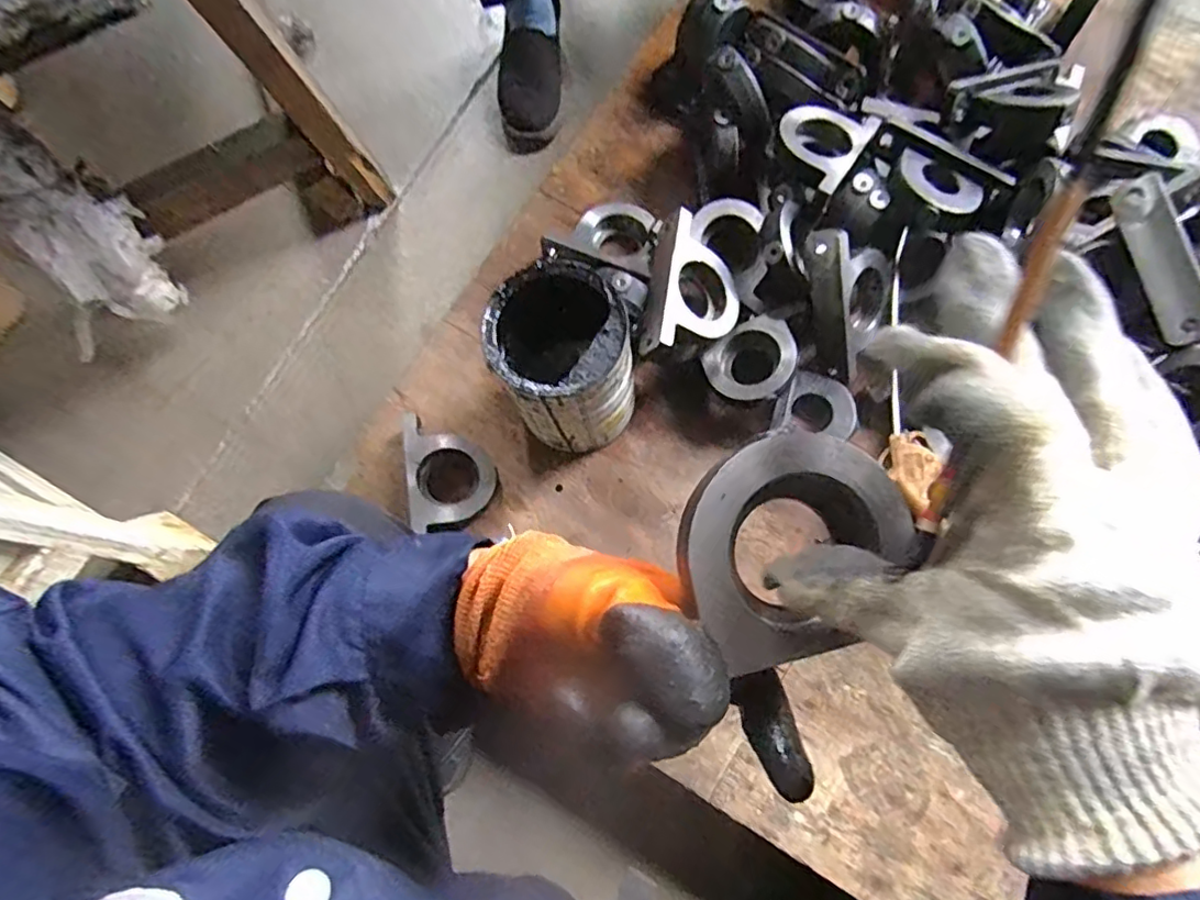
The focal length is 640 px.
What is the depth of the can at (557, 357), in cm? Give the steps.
Endpoints: (562, 259), (562, 452)
Actual size ≈ 18.9 cm
Apparent size = 452 - 259 = 193 px
Depth = focal length × actual size / apparent size = 640 × 18.9 / 193 = 62.7 cm
